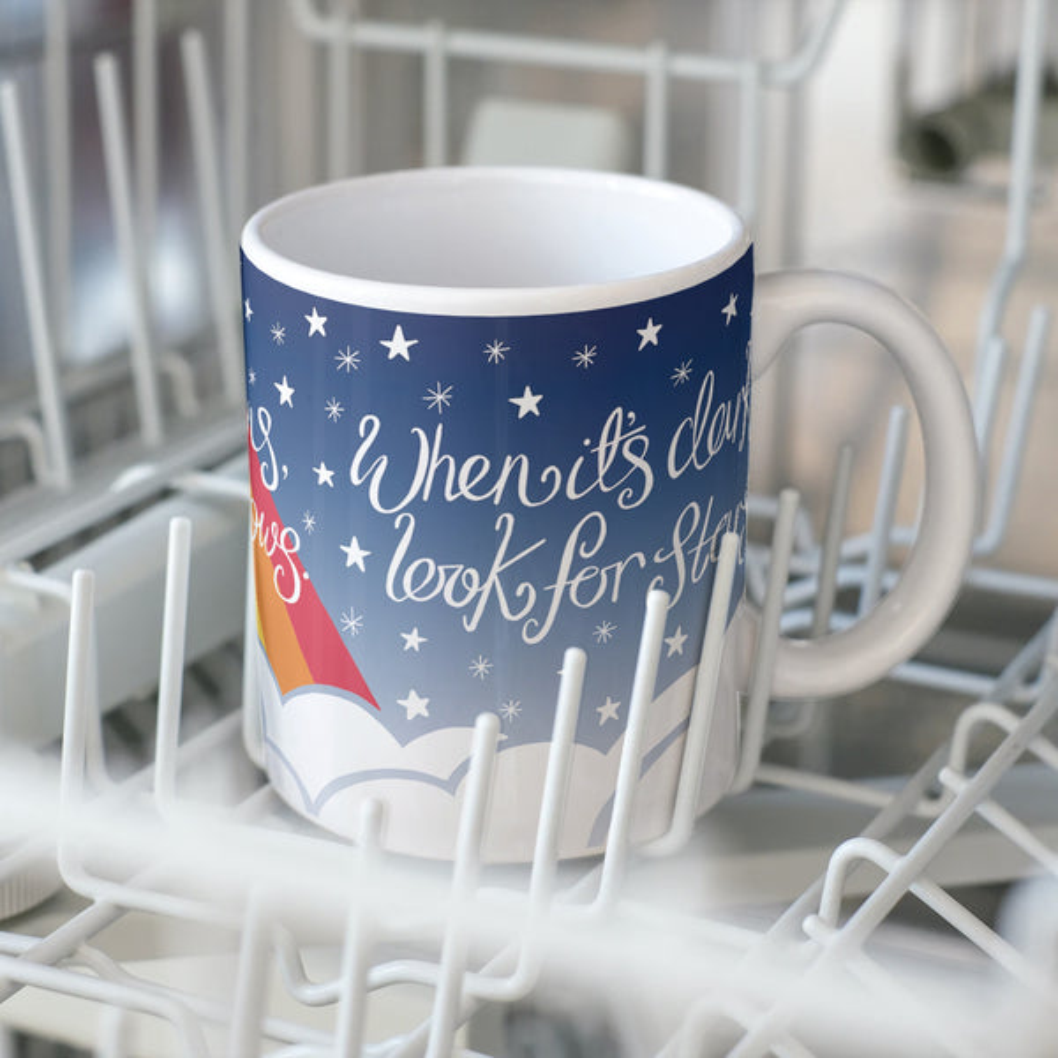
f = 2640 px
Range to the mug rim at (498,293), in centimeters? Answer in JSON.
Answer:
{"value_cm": 41.4}
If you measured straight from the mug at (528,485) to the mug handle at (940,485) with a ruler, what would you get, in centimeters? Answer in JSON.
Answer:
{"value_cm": 8.7}
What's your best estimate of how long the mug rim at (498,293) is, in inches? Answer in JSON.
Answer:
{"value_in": 3.2}
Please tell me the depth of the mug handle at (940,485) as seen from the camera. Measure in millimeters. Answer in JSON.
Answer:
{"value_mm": 469}
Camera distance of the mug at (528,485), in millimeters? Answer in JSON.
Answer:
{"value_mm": 422}
